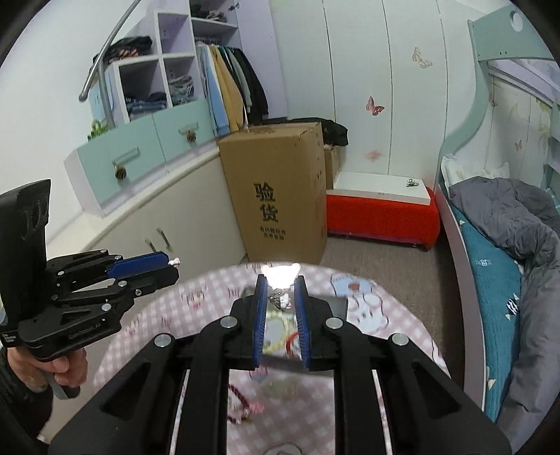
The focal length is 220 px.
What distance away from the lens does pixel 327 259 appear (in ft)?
4.428

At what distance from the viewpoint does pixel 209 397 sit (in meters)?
0.041

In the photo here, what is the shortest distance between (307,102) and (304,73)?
8.42 inches

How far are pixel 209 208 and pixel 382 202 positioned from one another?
957 millimetres

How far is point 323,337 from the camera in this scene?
70mm

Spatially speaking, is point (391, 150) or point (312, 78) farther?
point (391, 150)

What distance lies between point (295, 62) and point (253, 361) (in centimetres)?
156.7

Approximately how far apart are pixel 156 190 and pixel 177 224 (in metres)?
0.180

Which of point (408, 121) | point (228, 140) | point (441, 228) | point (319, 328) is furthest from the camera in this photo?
point (441, 228)

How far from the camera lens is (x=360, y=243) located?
1408 mm

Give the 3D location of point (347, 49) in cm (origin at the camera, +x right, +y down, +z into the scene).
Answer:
(42.2, -111.4, 95.8)

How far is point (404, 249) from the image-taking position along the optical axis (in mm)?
1289

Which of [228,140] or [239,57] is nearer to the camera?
[228,140]

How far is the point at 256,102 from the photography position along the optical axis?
3.940 ft

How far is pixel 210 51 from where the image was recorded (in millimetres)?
818

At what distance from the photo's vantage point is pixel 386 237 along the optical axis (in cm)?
128.1

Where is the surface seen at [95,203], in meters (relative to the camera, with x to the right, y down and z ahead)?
(-0.698, -0.093, 0.589)

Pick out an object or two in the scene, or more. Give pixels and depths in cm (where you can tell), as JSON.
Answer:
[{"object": "tall cardboard box", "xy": [284, 188], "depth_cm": 96.6}, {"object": "red bead bracelet", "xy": [240, 403]}, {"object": "metal jewelry box", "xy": [336, 306]}, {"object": "pink checked cloth", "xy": [196, 301], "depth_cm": 36.1}, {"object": "red-and-white bench", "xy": [382, 212], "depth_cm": 119.3}, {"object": "pink dish-shaped stand", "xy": [281, 275]}]
